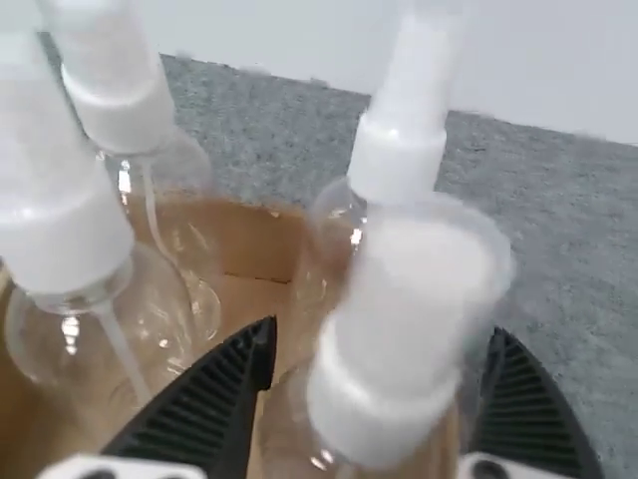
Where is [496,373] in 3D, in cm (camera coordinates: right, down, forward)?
(3.6, 2.8, 9.6)

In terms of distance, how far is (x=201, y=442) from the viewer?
0.087 meters

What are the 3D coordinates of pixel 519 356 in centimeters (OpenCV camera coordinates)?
(4.3, 2.6, 10.1)

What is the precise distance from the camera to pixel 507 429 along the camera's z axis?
0.081m

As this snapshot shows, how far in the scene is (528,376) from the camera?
0.307ft

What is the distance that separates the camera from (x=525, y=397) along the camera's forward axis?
0.088m

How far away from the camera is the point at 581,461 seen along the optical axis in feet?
0.239

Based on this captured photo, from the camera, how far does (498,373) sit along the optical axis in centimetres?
9.6

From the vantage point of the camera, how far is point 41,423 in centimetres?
18.5

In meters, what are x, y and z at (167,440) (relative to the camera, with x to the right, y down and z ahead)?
(-0.030, 0.038, 0.085)

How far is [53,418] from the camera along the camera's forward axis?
18.8cm

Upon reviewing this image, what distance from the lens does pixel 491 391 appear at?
91 mm
